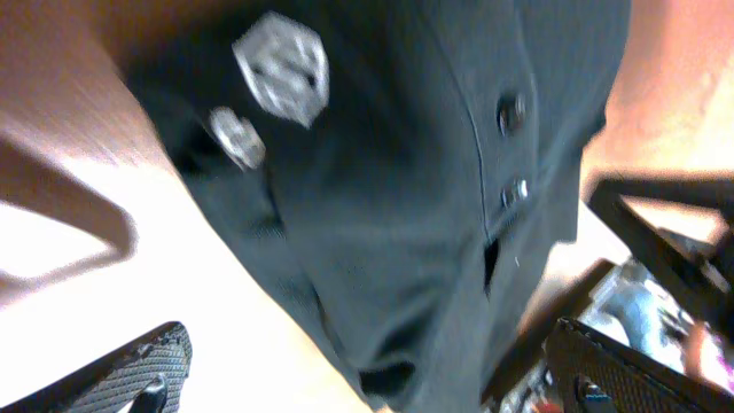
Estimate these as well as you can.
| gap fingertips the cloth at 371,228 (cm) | 3 |
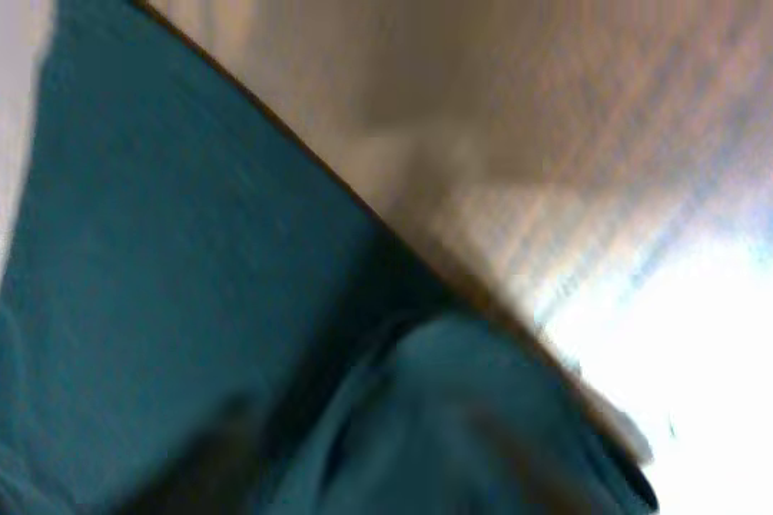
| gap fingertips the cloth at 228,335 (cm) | 13 |
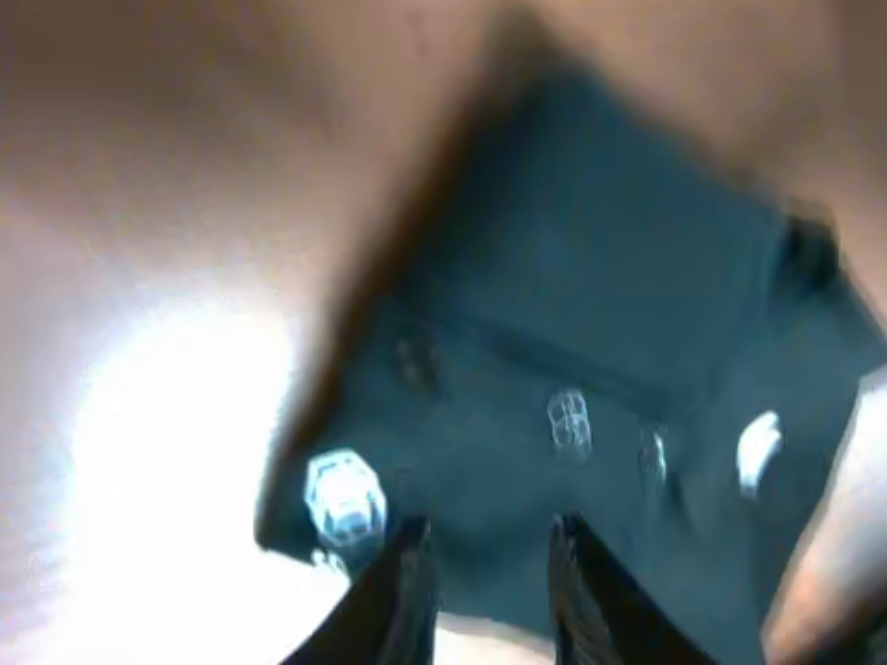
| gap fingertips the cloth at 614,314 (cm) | 13 |
